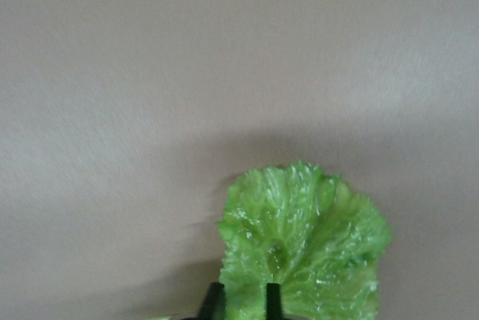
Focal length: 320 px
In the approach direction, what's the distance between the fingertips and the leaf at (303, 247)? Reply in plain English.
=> Close to 20 mm.
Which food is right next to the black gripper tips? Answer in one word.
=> Lettuce
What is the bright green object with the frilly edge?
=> A lettuce leaf
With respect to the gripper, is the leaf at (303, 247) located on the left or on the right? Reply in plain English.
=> Right, judging by the image.
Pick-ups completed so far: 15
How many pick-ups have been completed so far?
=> 15 pick-ups
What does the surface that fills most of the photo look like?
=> Plain, smooth and greyish-beige
